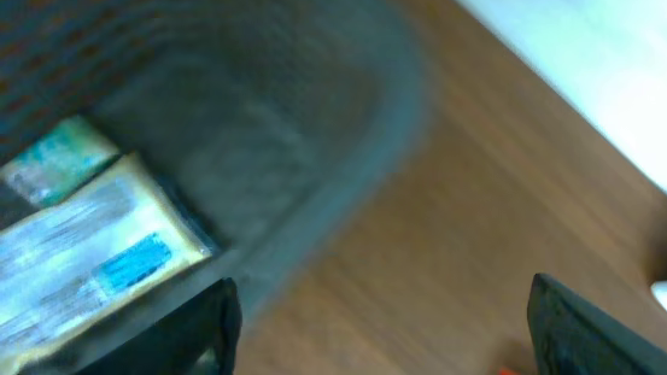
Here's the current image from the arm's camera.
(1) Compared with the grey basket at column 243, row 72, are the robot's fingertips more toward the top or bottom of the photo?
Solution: bottom
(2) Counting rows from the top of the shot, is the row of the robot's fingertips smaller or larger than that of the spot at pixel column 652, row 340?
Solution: smaller
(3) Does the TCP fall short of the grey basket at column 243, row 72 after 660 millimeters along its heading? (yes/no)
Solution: no
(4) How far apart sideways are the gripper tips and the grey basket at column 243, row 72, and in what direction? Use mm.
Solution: left by 156
